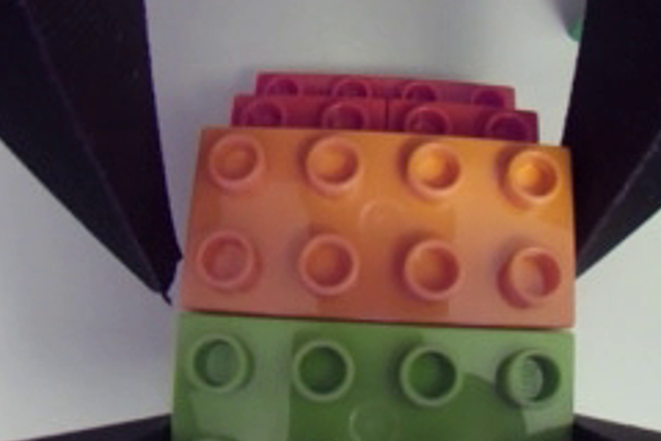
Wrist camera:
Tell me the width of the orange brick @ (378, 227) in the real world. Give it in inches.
1.3 inches wide.

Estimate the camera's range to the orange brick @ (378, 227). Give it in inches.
4.2 inches.

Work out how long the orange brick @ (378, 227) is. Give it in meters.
0.067 meters or so.

